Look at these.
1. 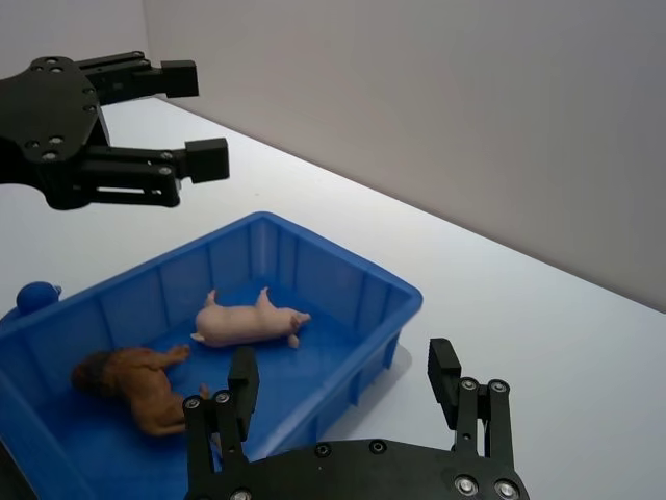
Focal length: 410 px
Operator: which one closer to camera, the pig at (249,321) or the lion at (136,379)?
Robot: The closer one is the lion.
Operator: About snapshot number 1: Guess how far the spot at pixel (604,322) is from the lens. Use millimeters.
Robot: Close to 420 mm.
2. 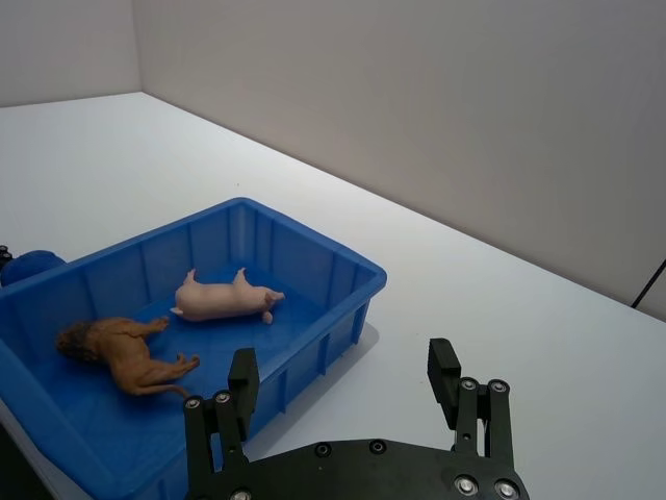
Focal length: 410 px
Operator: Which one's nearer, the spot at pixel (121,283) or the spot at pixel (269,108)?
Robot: Should be the spot at pixel (121,283).
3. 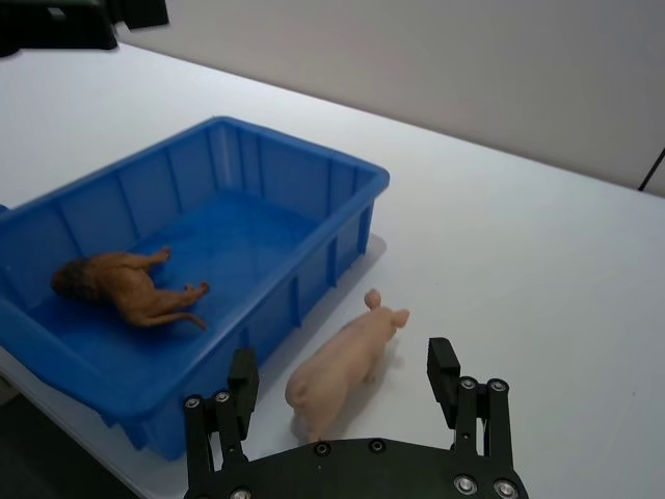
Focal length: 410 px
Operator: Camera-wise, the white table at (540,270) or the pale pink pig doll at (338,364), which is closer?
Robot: That's the pale pink pig doll.
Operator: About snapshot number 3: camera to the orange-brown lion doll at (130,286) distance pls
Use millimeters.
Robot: I'd say 261 mm.
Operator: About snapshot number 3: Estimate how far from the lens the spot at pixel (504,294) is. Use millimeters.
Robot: I'd estimate 326 mm.
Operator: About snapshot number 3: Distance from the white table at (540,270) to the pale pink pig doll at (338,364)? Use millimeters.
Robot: Somewhere around 228 mm.
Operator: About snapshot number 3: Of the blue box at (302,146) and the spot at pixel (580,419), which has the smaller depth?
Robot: The spot at pixel (580,419), by the look of it.
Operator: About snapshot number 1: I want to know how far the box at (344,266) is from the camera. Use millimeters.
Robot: Close to 348 mm.
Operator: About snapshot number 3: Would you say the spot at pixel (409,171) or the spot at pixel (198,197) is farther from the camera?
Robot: Probably the spot at pixel (409,171).
